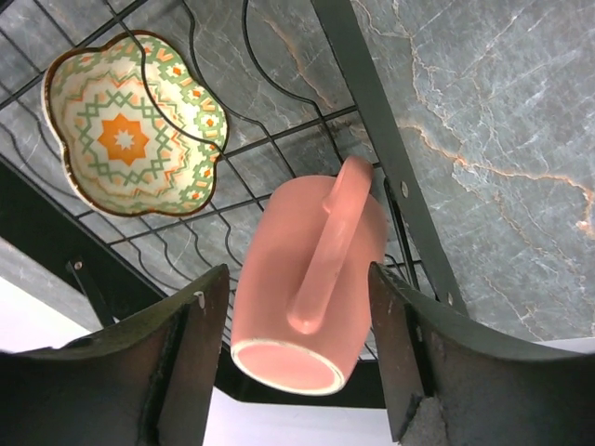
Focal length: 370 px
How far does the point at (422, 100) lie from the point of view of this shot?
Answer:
20.1 centimeters
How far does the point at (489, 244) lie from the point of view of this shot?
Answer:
26.7 centimeters
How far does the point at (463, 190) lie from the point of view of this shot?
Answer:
23.8 centimeters
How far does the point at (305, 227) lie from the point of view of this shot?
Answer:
19.0 centimeters
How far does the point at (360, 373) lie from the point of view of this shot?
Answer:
38.1 centimeters
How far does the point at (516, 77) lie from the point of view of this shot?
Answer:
18.2 centimeters
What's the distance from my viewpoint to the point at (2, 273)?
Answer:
48.0 centimeters
